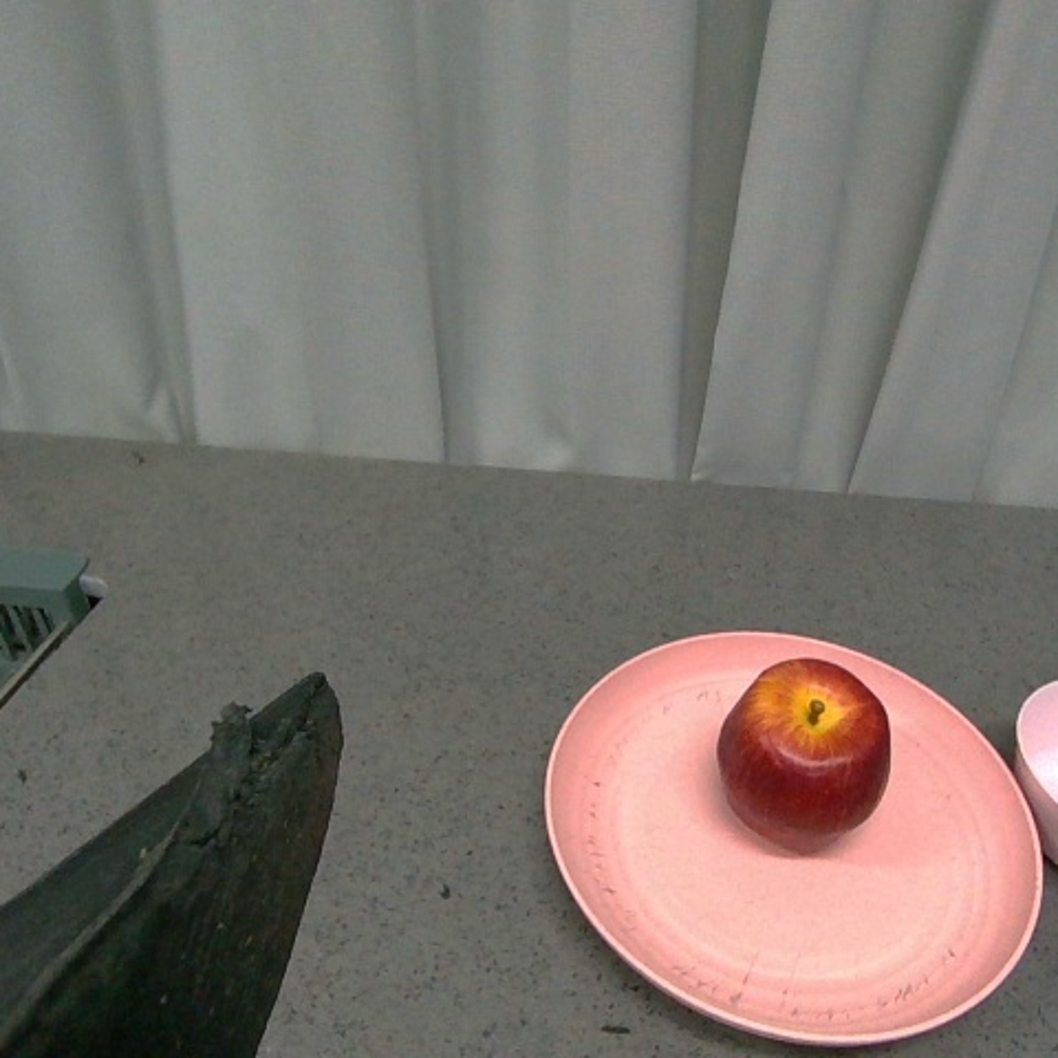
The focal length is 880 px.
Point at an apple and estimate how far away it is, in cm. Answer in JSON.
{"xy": [805, 737], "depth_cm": 38.5}
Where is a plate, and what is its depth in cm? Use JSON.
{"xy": [873, 937], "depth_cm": 38.2}
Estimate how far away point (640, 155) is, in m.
0.577
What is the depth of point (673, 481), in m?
0.717
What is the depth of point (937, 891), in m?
0.400
